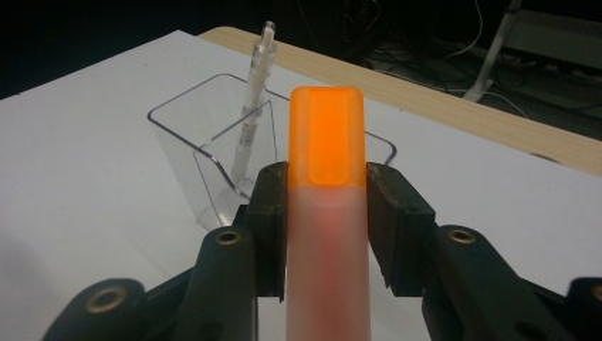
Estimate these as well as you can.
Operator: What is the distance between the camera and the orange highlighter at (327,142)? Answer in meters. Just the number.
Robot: 0.097
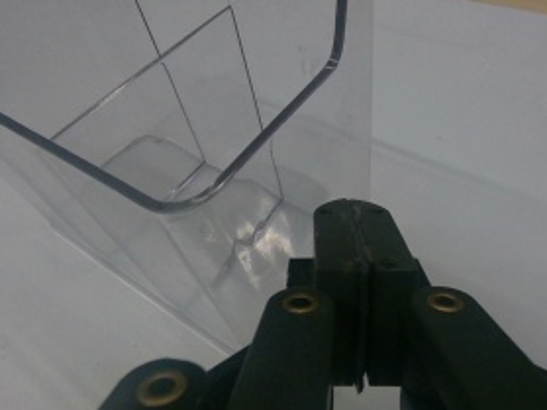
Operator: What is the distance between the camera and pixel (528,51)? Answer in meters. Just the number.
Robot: 0.204
